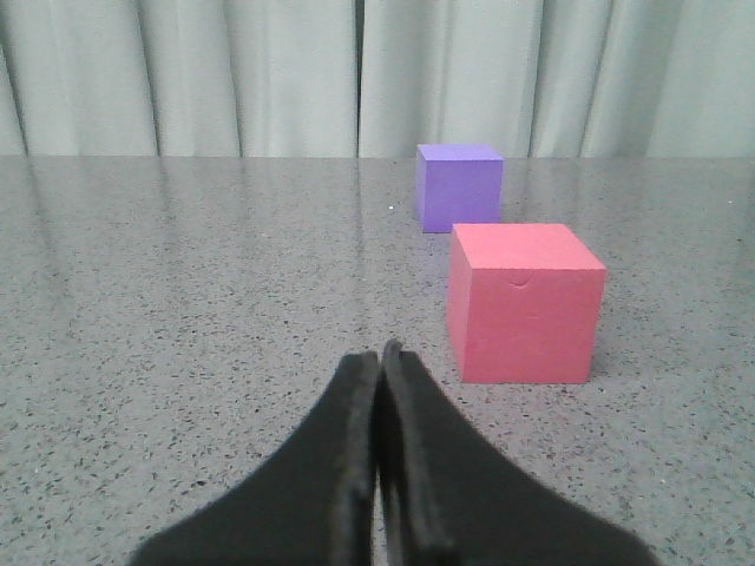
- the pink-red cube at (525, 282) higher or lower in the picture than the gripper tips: higher
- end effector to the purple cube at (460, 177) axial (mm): 344
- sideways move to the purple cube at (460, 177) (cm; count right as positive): 7
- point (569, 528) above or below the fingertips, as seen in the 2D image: below
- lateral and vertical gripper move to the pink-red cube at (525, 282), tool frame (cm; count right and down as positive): (7, 3)
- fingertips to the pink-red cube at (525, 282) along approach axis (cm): 14
